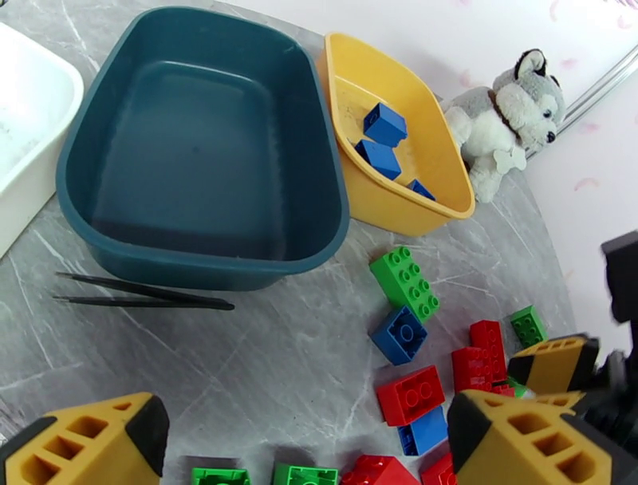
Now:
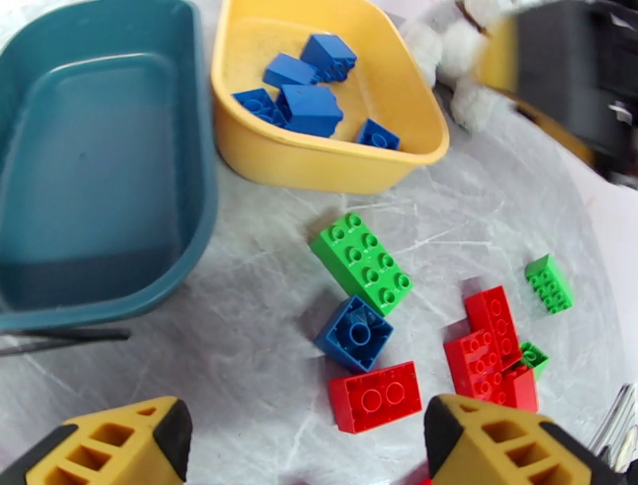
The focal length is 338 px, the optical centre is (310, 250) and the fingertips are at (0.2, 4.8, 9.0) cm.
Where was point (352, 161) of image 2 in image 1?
[412, 206]
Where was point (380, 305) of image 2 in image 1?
[419, 315]
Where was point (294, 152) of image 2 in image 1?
[378, 191]
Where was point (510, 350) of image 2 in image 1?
[499, 370]
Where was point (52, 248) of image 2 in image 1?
[164, 217]
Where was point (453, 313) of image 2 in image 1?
[459, 337]
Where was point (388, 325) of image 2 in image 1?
[424, 331]
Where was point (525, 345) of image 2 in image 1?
[508, 371]
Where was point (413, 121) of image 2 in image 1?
[448, 185]
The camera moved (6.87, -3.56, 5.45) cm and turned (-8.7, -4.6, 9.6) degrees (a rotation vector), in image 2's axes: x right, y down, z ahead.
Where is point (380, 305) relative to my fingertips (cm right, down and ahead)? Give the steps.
In image 1: (419, 315)
Lens distortion: too large to triangulate
Depth ≈ 19.4 cm
Right of the camera = (x − centre x) × depth / focal length = (380 − 310) × 19.4 / 338 = 4.0 cm
Down from the camera = (y − centre y) × depth / focal length = (305 − 250) × 19.4 / 338 = 3.2 cm
From the fingertips = (right, down, depth) − fingertips = (4.0, 3.2, 19.4) − (0.2, 4.8, 9.0) = (3.8, -1.6, 10.4) cm
Is that point where the fingertips would close? no
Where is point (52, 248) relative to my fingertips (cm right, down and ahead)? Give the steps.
In image 1: (164, 217)
Lens distortion: too large to triangulate
Depth ≈ 15.1 cm
Right of the camera ≈ -15.2 cm
Down from the camera ≈ -0.1 cm
From the fingertips = (right, down, depth) − fingertips = (-15.2, -0.1, 15.1) − (0.2, 4.8, 9.0) = (-15.4, -4.9, 6.1) cm
Is that point where the fingertips would close? no
